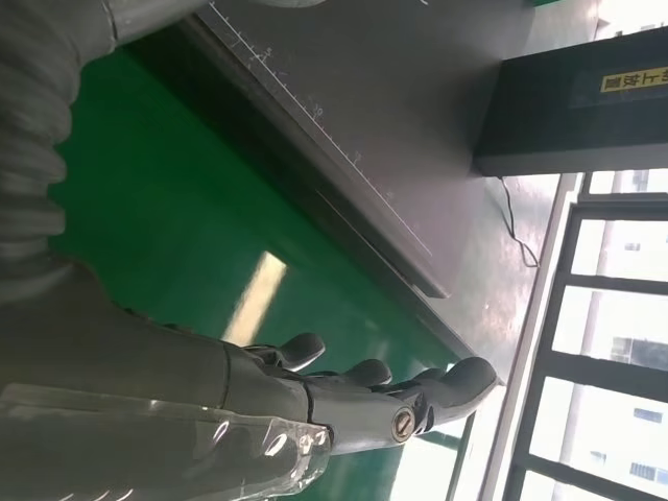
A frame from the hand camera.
In camera coordinates, the point at [483, 264] has a depth of 24 inches.
The Euclidean distance from the point at [304, 150] to the point at [381, 303] measures 10 inches.
From where the picture was taken, the point at [304, 150] is about 12 inches away.
The estimated depth of the point at [381, 303] from the camera is 20 inches.
The image puts the point at [129, 217] at a depth of 12 inches.
The estimated distance from the point at [129, 217] to the point at [586, 362] is 131 inches.
The distance between the lens and the point at [445, 191] is 17 inches.
